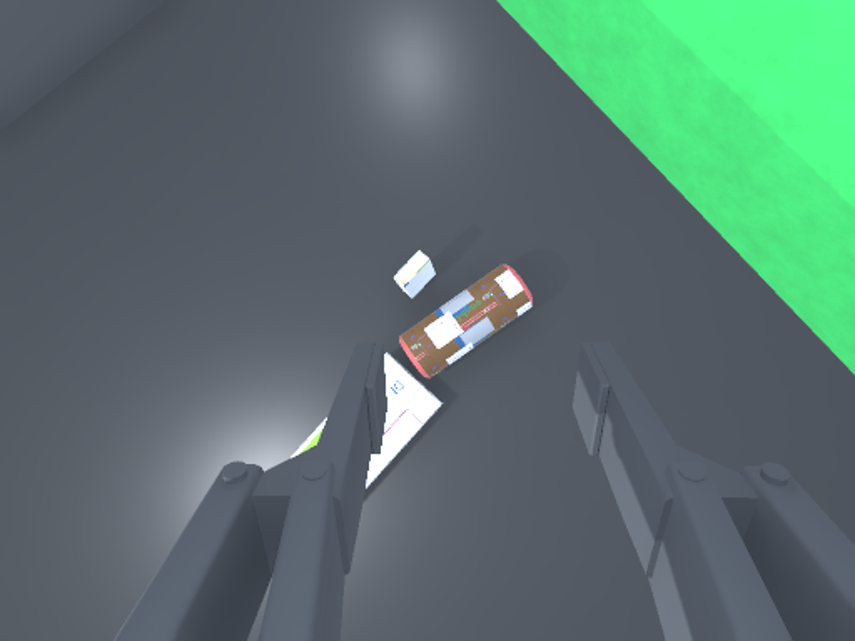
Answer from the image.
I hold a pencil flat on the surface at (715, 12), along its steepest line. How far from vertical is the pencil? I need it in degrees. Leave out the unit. 0
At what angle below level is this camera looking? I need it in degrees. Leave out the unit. 80
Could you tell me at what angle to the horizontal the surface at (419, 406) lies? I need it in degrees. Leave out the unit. 0
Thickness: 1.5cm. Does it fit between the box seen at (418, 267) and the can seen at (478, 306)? Yes.
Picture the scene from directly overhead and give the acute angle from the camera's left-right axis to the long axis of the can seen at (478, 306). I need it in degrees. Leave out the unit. 35
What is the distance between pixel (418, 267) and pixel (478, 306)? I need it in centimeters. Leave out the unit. 6.9
